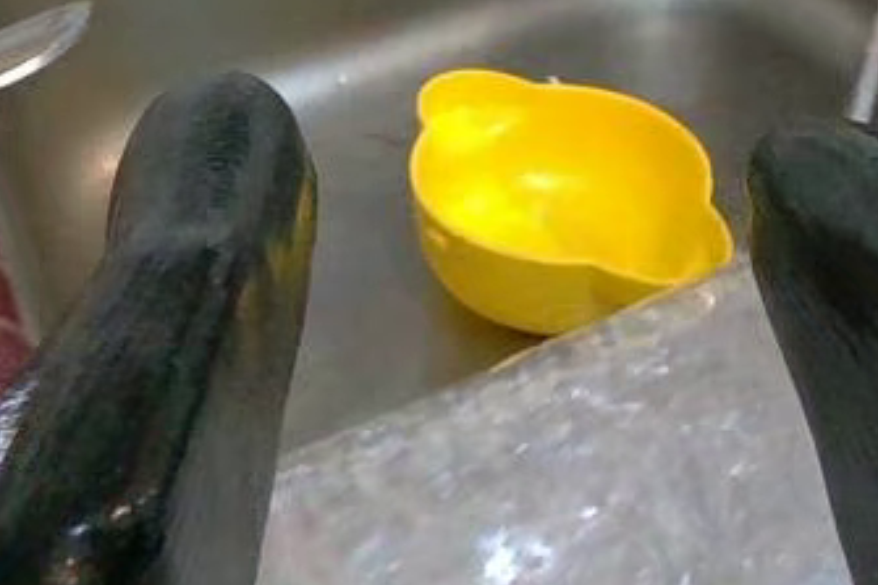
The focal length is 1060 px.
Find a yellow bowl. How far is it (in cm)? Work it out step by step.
Position in the image: (559, 195)
Edge pixels: (419, 229), (701, 145)
Apparent size = sqrt((701 - 419)**2 + (229 - 145)**2) = 294 px
Physical size ~ 11.0 cm
Distance from the camera = focal length * physical size / apparent size = 1060 * 11.0 / 294 = 39.7 cm
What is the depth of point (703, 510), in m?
0.111
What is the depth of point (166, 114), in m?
0.096
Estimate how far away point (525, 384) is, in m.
0.122
